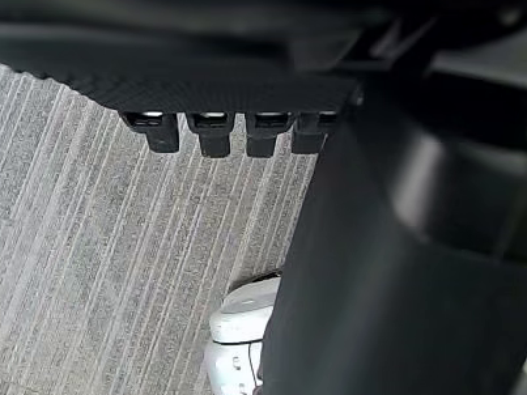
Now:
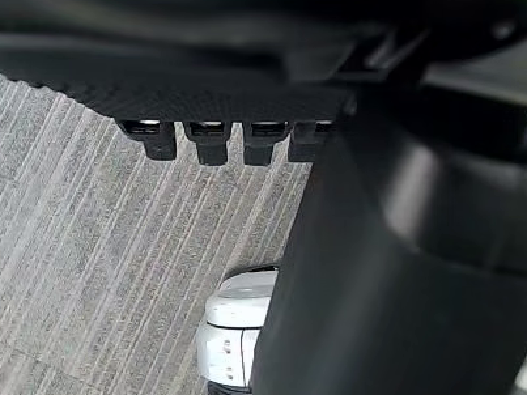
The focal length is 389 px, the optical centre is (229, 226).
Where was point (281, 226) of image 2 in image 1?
[280, 233]
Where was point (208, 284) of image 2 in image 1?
[213, 299]
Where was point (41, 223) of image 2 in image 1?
[40, 258]
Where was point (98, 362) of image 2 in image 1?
[112, 392]
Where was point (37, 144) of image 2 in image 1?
[28, 181]
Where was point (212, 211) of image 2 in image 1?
[209, 226]
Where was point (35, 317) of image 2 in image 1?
[44, 353]
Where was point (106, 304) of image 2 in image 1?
[113, 331]
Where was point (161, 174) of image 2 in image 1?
[154, 196]
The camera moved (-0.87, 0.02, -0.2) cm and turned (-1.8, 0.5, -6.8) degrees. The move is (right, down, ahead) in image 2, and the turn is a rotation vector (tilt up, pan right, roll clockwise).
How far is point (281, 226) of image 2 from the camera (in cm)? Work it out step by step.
Match in image 1: (280, 233)
Lens distortion: small
With the camera's turn undone = (280, 233) rotated by (1.8, -0.5, 6.8) degrees = (276, 227)
Parallax in x = 276 − 281 = -5 px, too small to triangulate
Depth by eye ≈ 62.1 cm
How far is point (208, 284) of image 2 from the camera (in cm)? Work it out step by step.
Match in image 1: (213, 299)
Lens distortion: small
With the camera's turn undone = (213, 299) rotated by (1.8, -0.5, 6.8) degrees = (202, 284)
Parallax in x = 202 − 208 = -6 px, too small to triangulate
Depth by eye ≈ 61.5 cm
